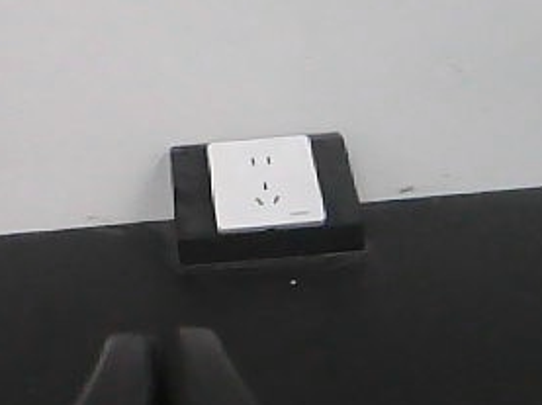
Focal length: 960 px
<question>Guess how far the spot at (x=525, y=69) is from the lens. Report lengths in cm. Tell me briefly.</question>
<answer>Roughly 82.8 centimetres from the viewpoint.</answer>
<question>Is the spot at (x=427, y=106) nearer than 40 centimetres to the camera or not?</question>
<answer>No.</answer>
<question>Estimate depth: the spot at (x=179, y=353). Report lengths in cm. Tell me briefly.</question>
<answer>Depth: 11.2 centimetres.</answer>
<question>Give me the depth of the spot at (x=474, y=360). Report lengths in cm. Tell me briefly.</question>
<answer>It's 63.0 centimetres away.</answer>
<question>Depth ordering question: the spot at (x=316, y=315) in front of the spot at (x=190, y=155) relative to the camera?</question>
<answer>Yes.</answer>
<question>At what distance from the camera does the spot at (x=42, y=300) appear in cm? Tell me briefly.</question>
<answer>Maybe 71.0 centimetres.</answer>
